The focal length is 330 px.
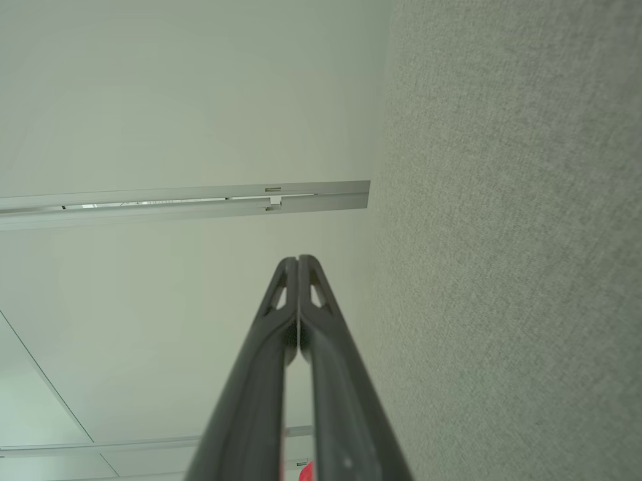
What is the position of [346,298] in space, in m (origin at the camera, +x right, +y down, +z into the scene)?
(0.070, 0.165, 0.946)

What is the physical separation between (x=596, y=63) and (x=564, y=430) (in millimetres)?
154

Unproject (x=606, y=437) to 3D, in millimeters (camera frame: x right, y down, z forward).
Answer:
(112, 77, 135)

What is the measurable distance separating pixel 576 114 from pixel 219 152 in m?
0.647

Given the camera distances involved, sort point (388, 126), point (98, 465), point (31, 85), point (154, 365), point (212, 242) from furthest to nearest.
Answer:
1. point (98, 465)
2. point (154, 365)
3. point (212, 242)
4. point (31, 85)
5. point (388, 126)

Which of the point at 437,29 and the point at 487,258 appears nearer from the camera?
the point at 487,258

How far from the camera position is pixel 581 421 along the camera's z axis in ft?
0.479

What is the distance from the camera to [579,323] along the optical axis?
0.145 metres

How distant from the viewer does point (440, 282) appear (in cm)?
24.8

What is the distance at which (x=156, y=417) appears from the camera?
3.826 ft

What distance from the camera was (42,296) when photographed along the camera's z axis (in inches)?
31.85

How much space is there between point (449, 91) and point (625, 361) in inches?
6.93

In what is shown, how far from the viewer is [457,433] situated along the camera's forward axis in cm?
23.8

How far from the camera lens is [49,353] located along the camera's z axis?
922 mm

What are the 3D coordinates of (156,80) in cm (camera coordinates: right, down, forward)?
(-31.3, -30.6, 59.2)

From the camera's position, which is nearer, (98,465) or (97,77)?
(97,77)

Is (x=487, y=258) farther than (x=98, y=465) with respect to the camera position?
No

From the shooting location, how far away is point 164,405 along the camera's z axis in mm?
1132

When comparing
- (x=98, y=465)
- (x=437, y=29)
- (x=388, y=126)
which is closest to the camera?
(x=437, y=29)

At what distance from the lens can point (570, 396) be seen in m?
0.151

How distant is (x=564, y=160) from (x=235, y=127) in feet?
2.029

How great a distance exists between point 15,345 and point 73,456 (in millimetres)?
667

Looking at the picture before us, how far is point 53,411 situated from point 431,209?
1.460 m
